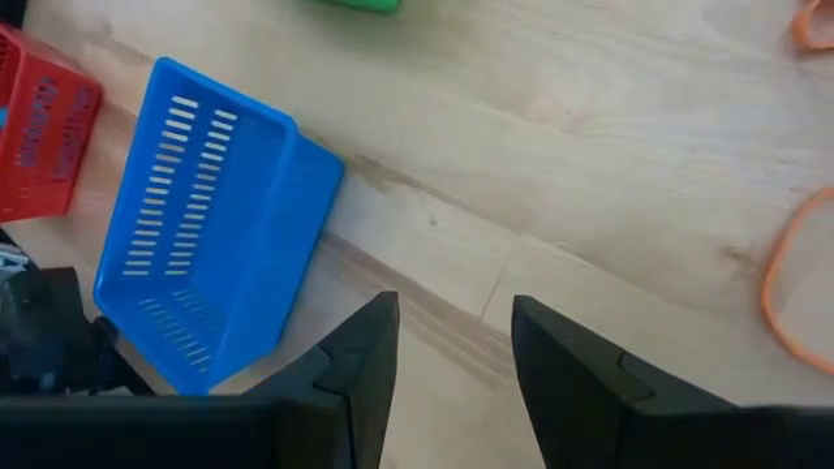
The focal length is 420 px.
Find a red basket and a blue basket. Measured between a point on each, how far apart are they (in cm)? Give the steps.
Red basket: at (50, 95), depth ≈ 31.8 cm
Blue basket: at (230, 183), depth ≈ 27.5 cm
Gap in the image plane ≈ 17.3 cm
Depth gap = 31.8 - 27.5 = 4.3 cm
Distance = √(gap in the image plane² + depth gap²) = √(17.3² + 4.3²) = 17.8 cm
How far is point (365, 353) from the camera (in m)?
0.07
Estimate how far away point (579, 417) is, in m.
0.07
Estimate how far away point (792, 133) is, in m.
0.15
